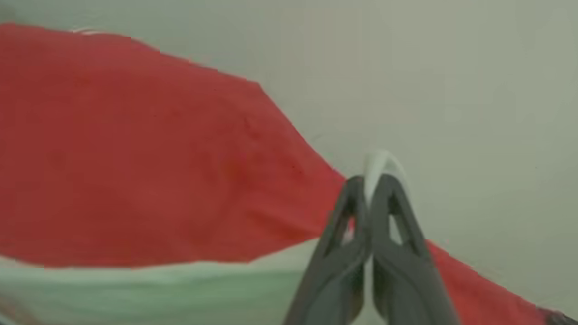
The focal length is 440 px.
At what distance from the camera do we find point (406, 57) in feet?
1.794

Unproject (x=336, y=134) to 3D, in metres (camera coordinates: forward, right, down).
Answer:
(0.604, 0.066, -0.039)

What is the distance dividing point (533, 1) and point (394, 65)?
195 mm

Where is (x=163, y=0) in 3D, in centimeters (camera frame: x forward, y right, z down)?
(47.6, -12.5, -16.5)

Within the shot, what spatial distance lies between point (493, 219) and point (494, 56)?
1.107 feet

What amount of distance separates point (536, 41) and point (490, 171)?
0.227 metres

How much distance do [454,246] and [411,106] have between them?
33.7 cm

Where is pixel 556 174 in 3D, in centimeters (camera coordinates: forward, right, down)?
(71.5, 47.5, 2.0)

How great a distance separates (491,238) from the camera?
0.799 meters

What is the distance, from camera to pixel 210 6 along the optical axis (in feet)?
1.589

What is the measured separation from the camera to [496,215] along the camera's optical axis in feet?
2.485

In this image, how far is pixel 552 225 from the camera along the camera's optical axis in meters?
0.800

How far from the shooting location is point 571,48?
1.857 ft

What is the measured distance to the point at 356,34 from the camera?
52.2 cm

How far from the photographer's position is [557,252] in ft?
2.815

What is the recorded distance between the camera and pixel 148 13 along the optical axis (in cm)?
48.2

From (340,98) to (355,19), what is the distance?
0.105 metres

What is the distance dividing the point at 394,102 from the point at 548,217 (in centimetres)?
45.4
